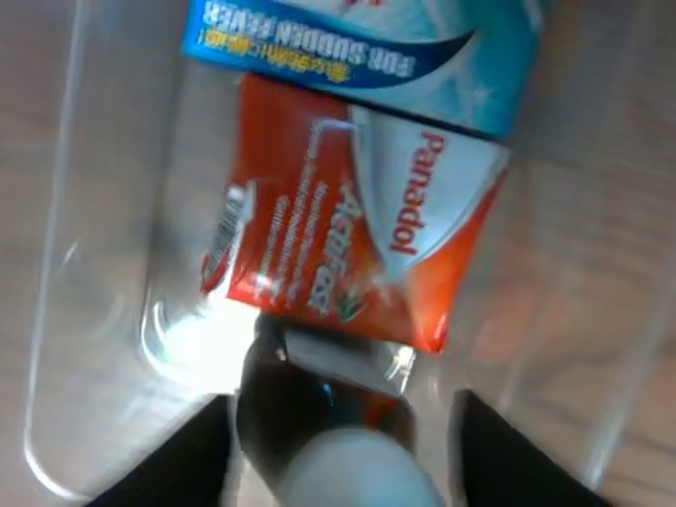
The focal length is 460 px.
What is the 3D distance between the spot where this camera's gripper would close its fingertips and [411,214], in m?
0.067

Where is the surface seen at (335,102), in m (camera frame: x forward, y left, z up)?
(0.134, 0.001, 0.044)

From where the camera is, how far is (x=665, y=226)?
0.185 m

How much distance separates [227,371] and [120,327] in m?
0.046

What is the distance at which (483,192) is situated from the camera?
0.458 ft

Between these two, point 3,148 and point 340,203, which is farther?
point 3,148

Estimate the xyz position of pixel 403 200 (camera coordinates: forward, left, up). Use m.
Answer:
(0.137, -0.019, 0.016)

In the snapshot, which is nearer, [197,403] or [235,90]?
[235,90]

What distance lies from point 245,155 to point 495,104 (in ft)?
0.251

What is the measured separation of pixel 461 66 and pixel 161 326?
0.476 ft

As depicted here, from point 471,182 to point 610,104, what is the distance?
81 mm

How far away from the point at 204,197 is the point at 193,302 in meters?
0.042

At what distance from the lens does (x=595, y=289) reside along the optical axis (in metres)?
0.189

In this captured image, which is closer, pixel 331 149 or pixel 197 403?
pixel 331 149

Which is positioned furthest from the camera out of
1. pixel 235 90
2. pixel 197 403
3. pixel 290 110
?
pixel 197 403

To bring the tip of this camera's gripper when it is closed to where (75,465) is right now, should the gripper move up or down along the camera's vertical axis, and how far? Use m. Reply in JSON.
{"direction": "down", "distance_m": 0.058}

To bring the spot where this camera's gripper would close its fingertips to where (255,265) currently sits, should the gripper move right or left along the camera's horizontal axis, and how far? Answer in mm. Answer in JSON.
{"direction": "left", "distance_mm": 23}

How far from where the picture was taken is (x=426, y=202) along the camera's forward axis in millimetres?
138

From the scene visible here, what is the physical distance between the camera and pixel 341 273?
0.139 m

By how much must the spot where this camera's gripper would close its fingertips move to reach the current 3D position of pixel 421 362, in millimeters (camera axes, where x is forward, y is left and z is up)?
(97, -37, -12)

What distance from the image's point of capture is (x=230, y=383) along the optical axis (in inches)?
7.48

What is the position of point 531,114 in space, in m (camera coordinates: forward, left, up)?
(0.173, -0.073, 0.053)

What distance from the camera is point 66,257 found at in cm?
17.6

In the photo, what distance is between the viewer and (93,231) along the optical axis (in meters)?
0.174

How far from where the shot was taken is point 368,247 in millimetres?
138

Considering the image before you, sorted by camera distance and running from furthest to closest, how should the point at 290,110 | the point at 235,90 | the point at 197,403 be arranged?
the point at 197,403
the point at 235,90
the point at 290,110

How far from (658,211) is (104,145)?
0.217 meters
